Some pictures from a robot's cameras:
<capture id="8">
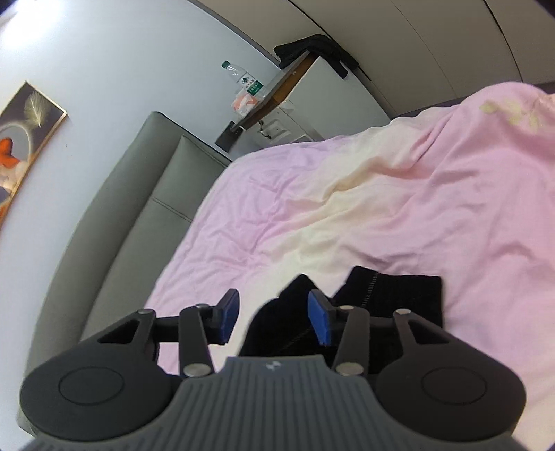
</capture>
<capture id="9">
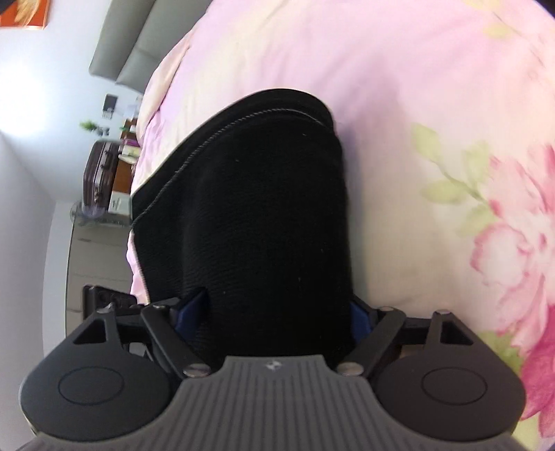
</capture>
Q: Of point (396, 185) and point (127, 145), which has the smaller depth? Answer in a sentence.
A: Comparing how far point (396, 185) and point (127, 145) are from the camera, the nearer is point (396, 185).
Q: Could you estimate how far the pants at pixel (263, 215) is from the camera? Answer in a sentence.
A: Judging by eye, the pants at pixel (263, 215) are 125mm from the camera.
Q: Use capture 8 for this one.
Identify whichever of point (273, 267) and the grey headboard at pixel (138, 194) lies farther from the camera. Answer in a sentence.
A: As for point (273, 267) and the grey headboard at pixel (138, 194), the farther away is the grey headboard at pixel (138, 194).
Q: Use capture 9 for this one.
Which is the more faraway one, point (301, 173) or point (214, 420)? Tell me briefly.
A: For point (301, 173) versus point (214, 420), the deeper object is point (301, 173).
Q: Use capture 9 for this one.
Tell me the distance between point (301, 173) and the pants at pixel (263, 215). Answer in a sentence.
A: Point (301, 173) and the pants at pixel (263, 215) sit about 29mm from each other.
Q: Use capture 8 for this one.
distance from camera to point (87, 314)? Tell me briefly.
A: Looking through the camera, point (87, 314) is about 813mm away.
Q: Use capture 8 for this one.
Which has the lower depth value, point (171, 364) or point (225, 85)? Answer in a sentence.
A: Between point (171, 364) and point (225, 85), the one closer to the camera is point (171, 364).
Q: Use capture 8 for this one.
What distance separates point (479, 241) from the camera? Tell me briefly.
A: Point (479, 241) lies at roughly 211mm from the camera.
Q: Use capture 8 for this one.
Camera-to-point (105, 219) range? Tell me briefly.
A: Looking through the camera, point (105, 219) is about 835mm away.
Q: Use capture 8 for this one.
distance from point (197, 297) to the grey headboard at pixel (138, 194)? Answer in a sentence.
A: The distance separating point (197, 297) and the grey headboard at pixel (138, 194) is roughly 535mm.
